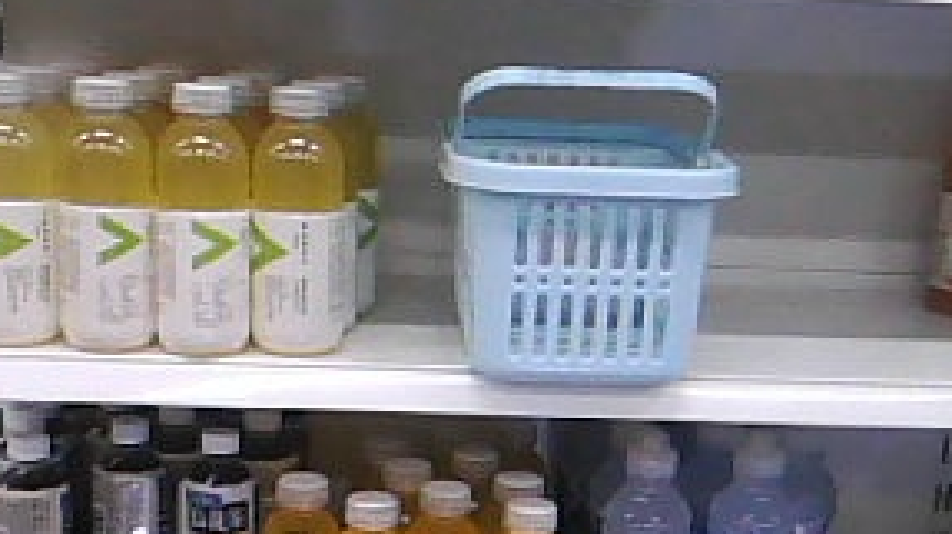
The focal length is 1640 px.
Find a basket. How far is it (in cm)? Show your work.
Location: (585, 217)
Opposite edges: (454, 222), (713, 229)
Span in pixels = √((713 − 454)² + (229 − 222)²) = 259 px
Actual span ≈ 17.2 cm
Distance = focal length × actual span / span in pixels = 1640 × 17.2 / 259 = 108.9 cm
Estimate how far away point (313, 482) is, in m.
1.252
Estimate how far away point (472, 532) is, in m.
1.241
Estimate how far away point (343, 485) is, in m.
1.356
